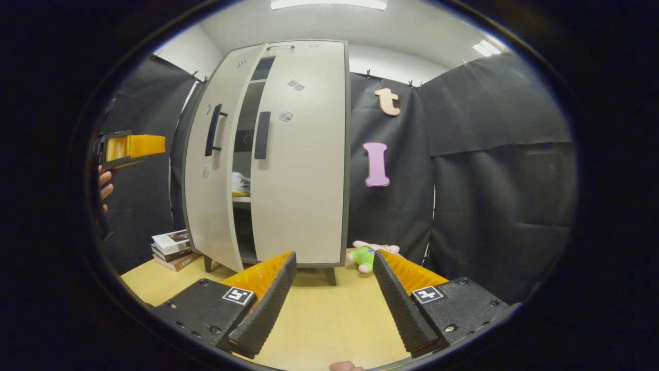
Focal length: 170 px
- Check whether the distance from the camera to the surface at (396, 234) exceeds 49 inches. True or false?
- false
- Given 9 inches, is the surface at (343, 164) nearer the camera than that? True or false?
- false
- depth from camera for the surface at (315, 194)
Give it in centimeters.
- 42.0 centimeters
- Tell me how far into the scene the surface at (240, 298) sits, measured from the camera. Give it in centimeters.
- 5.8 centimeters
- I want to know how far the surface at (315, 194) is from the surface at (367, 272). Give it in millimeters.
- 396 millimeters
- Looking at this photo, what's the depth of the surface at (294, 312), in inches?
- 12.3 inches
